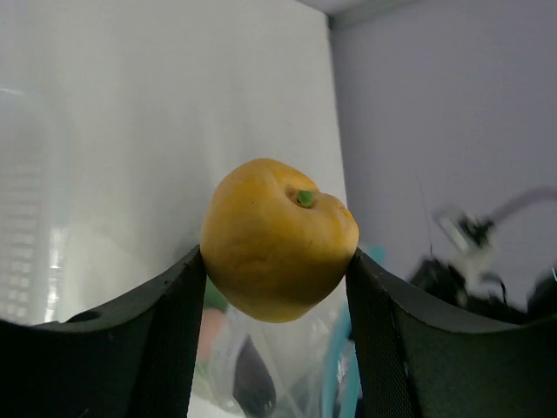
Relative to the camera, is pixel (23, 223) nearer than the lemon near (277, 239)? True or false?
False.
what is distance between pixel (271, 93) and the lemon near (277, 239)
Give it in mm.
505
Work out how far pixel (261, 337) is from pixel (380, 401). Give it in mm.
483
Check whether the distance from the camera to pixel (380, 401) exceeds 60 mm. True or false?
True.
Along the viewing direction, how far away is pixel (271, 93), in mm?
573
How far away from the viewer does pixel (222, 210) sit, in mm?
118
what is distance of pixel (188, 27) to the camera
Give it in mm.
442
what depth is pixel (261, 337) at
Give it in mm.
553
